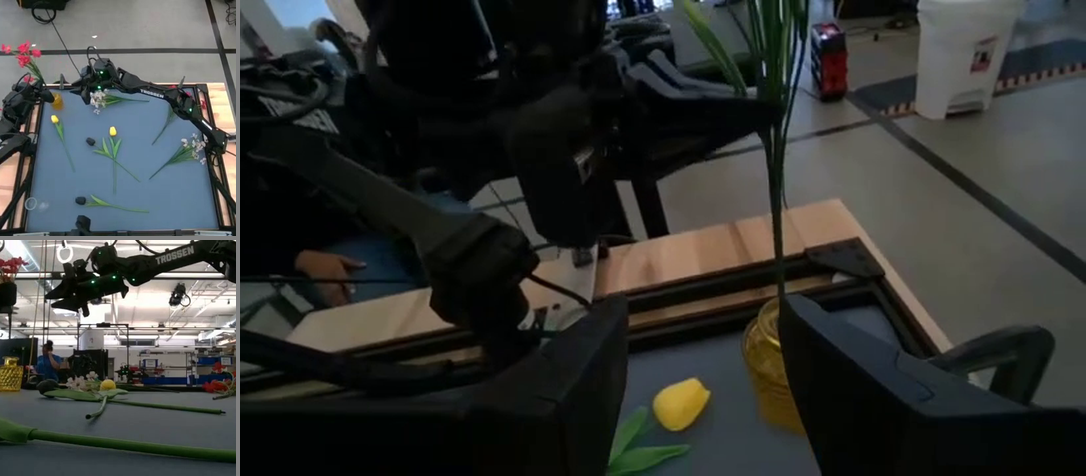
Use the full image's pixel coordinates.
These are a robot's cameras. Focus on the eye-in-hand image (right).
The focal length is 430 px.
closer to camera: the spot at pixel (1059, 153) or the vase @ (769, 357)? The vase @ (769, 357).
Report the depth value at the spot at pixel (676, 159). Around 9.1 inches.
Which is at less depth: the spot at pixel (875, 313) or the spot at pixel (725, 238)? The spot at pixel (875, 313).
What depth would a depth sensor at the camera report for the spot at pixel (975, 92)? Around 88.7 inches.
